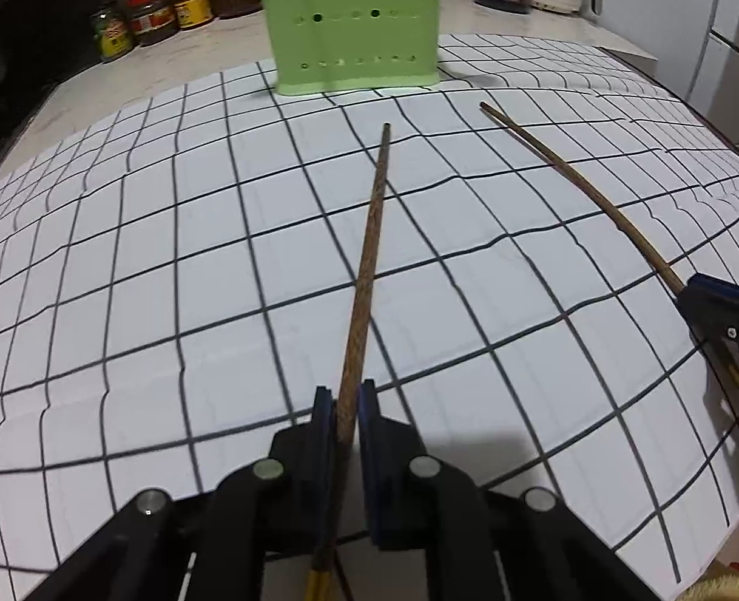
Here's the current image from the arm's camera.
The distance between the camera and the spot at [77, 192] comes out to 20.8 centimetres.
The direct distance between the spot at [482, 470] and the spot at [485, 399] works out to 2.6 centimetres.
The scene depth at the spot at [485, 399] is 12.9 centimetres.
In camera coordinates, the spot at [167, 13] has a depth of 45.9 centimetres.
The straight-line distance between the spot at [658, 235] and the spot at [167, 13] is 78.1 centimetres.
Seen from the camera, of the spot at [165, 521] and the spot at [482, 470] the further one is the spot at [482, 470].
